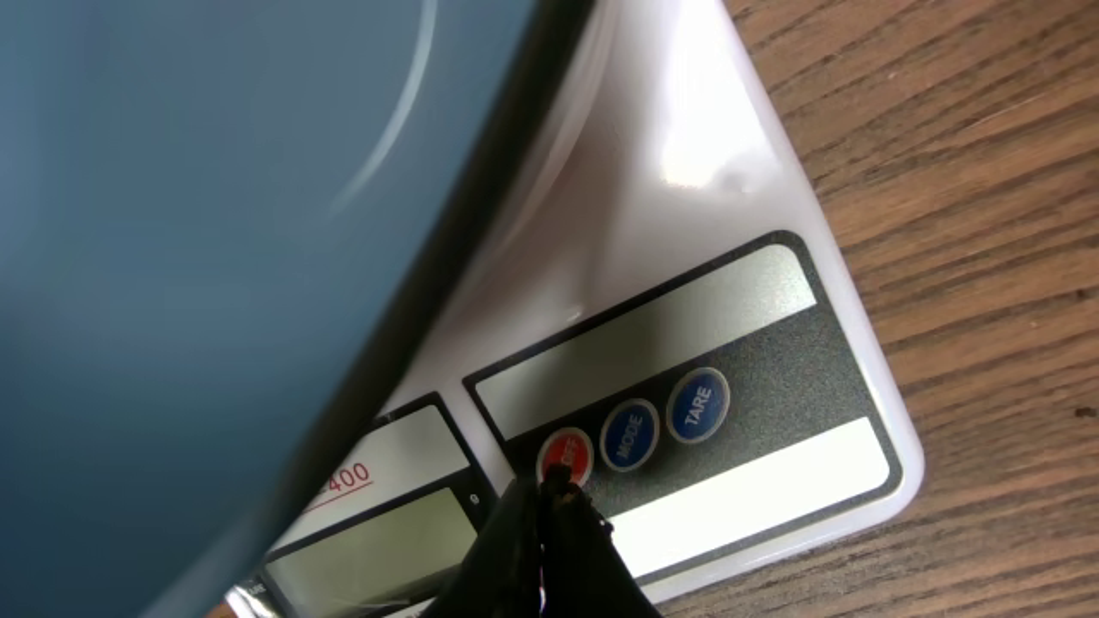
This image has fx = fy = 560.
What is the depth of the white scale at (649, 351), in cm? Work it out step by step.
Real size ~ 9.1 cm
Edges: (462, 282), (868, 526)
Apparent size = sqrt((868 - 462)**2 + (526 - 282)**2) = 474 px
Distance from the camera = focal length * real size / apparent size = 560 * 9.1 / 474 = 10.8 cm
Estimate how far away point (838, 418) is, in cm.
10.3
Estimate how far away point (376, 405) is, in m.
0.114
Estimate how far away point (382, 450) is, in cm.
11.6
